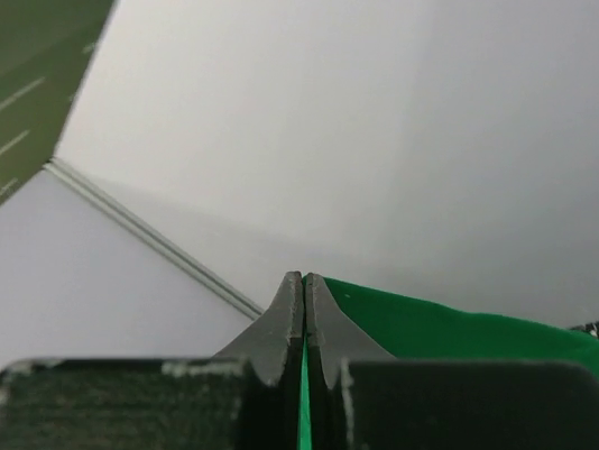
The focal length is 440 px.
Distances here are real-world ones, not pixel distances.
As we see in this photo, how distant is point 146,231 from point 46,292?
234 mm

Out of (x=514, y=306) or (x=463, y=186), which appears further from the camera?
(x=514, y=306)

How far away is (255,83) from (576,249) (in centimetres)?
55.0

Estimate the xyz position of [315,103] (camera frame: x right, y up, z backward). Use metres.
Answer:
(0.024, 0.174, -0.632)

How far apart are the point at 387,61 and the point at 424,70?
4.8 centimetres

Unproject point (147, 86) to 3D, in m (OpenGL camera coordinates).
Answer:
(-0.244, 0.222, -0.710)

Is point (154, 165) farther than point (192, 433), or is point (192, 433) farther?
point (154, 165)

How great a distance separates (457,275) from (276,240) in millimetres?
350

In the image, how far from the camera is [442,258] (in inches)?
30.33

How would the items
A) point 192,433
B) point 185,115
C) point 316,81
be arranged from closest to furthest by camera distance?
point 192,433 → point 316,81 → point 185,115

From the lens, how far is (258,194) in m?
0.804

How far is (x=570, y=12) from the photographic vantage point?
0.452 m

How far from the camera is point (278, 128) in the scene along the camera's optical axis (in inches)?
26.88

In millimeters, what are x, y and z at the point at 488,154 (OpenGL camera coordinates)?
(262, 98, -600)

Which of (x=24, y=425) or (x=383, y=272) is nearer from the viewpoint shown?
(x=24, y=425)

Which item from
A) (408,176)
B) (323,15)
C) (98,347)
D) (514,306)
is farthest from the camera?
(98,347)

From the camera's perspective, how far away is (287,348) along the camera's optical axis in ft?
0.280

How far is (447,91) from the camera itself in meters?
0.556

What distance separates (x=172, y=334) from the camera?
98.5cm

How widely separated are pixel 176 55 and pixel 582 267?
70.9 cm

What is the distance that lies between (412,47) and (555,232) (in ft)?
1.187

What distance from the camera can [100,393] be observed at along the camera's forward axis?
0.108 ft

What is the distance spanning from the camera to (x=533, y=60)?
497 mm
